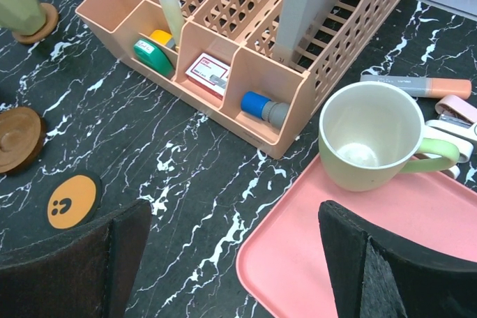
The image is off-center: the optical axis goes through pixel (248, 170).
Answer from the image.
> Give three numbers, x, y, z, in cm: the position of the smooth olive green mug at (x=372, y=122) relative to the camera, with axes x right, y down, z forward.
[12.3, -4.8, 29.8]
